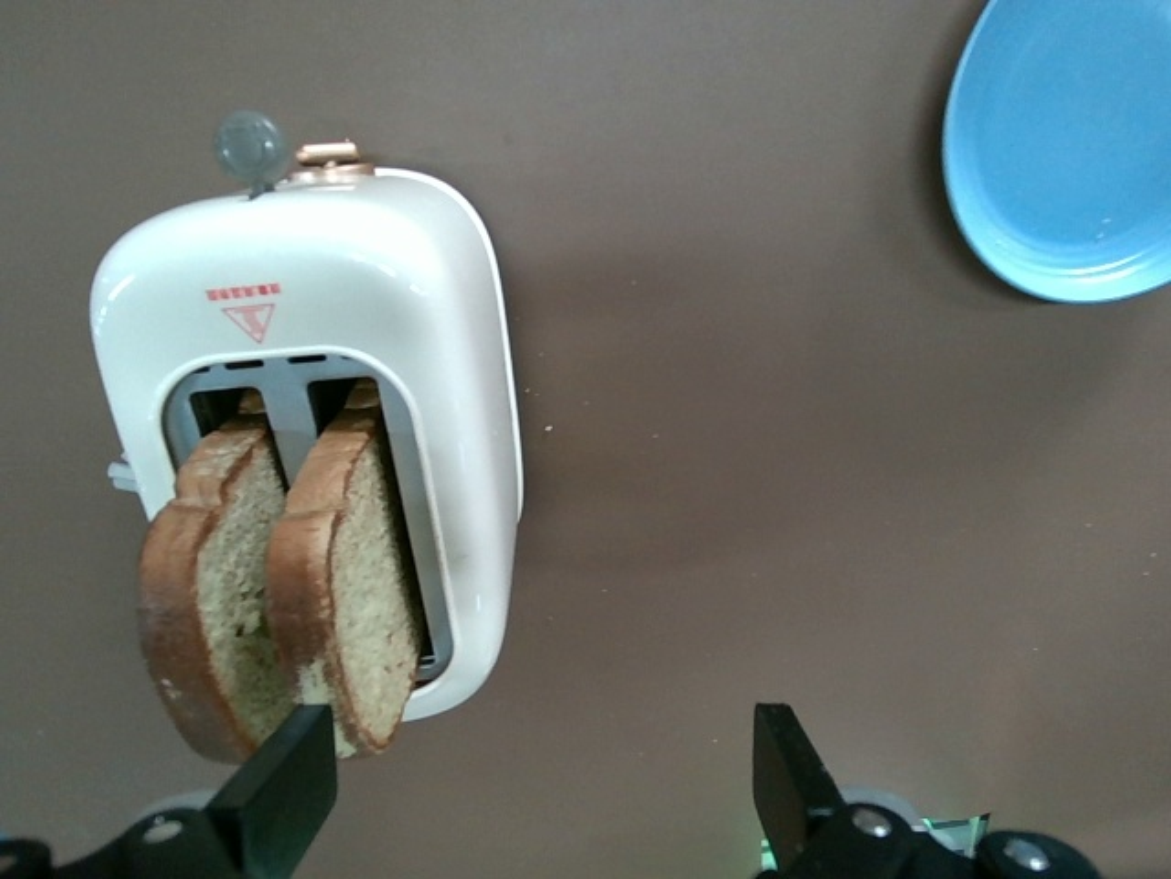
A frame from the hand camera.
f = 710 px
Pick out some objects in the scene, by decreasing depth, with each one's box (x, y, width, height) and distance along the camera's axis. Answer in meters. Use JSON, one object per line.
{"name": "blue plate", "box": [942, 0, 229, 302], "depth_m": 0.381}
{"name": "white toaster", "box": [91, 163, 432, 557], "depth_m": 0.230}
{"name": "bread slice", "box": [267, 383, 152, 373], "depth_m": 0.221}
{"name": "bread slice", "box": [139, 414, 154, 348], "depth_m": 0.213}

